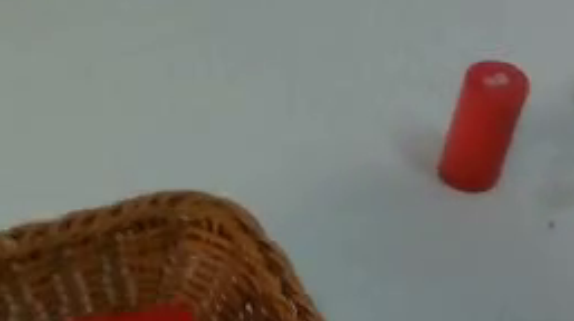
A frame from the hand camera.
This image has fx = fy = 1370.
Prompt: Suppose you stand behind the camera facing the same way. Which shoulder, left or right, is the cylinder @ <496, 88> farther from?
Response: Left

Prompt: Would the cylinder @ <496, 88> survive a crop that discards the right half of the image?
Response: No

